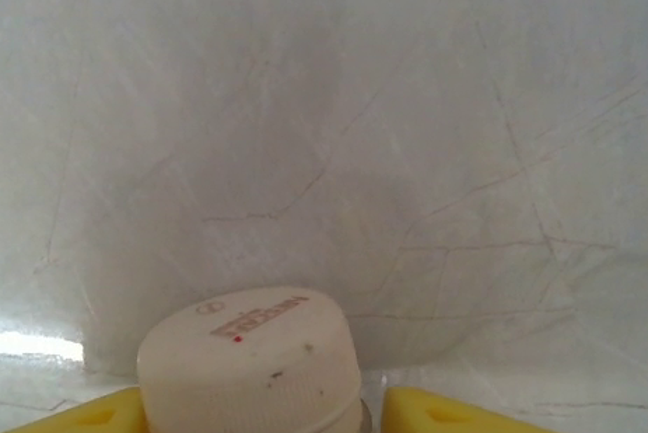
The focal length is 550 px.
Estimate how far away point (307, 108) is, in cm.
8.9
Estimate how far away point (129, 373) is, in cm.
10.1
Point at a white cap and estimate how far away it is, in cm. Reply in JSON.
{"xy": [251, 381], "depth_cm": 7.1}
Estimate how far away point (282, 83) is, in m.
0.087
